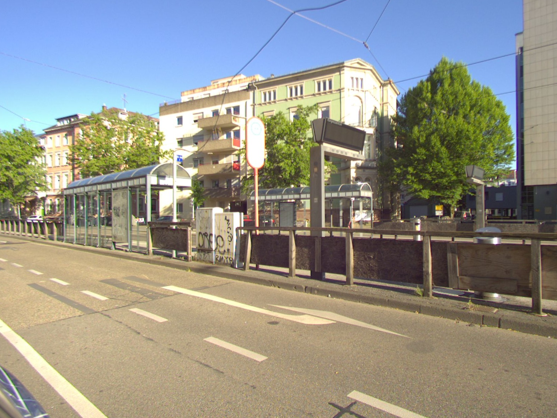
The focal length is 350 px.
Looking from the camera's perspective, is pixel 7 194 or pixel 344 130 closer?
pixel 344 130

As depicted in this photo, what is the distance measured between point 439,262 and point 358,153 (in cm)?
345

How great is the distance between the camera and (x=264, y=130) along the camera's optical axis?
8.64 m

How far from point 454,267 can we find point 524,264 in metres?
0.89

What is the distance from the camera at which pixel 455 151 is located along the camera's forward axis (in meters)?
33.7

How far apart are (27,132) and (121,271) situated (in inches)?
2479

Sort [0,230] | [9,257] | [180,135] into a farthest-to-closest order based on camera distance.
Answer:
[180,135], [0,230], [9,257]

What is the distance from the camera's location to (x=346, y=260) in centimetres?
652

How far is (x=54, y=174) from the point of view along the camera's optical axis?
201 ft

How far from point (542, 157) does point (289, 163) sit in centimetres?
2362

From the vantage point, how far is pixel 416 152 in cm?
2992

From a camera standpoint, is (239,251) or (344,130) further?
(239,251)

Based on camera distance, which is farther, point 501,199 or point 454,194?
point 501,199

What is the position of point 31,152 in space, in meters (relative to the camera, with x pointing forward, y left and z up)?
(55.86, 37.73, 8.45)

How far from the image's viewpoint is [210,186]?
4400cm

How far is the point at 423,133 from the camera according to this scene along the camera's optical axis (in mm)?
29694

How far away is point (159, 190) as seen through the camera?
14317 mm

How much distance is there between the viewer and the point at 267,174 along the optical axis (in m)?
34.3

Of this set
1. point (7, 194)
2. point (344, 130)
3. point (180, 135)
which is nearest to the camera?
point (344, 130)

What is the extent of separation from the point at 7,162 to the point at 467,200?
76720 mm

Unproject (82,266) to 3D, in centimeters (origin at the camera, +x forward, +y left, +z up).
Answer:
(1042, 561, -159)

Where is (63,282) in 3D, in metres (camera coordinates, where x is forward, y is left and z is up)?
(8.10, 4.78, -1.58)

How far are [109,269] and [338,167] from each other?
94.1ft
